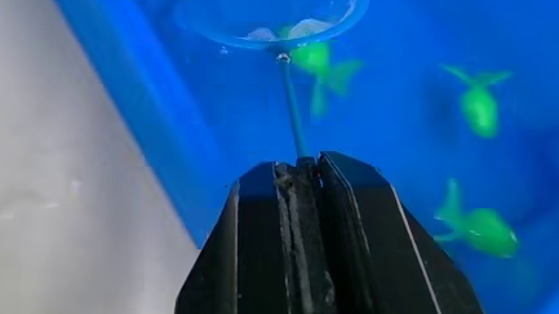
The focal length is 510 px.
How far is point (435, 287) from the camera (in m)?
0.062
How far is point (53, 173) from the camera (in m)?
0.200
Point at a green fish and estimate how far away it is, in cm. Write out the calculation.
Position in the image: (479, 226)
Edges: (440, 209), (510, 227)
Size in pixels = √((510 − 440)² + (227 − 209)²) = 72 px
Actual size ≈ 3.3 cm
Distance from the camera = focal length × actual size / size in pixels = 510 × 3.3 / 72 = 23.4 cm
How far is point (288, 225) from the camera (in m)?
0.071
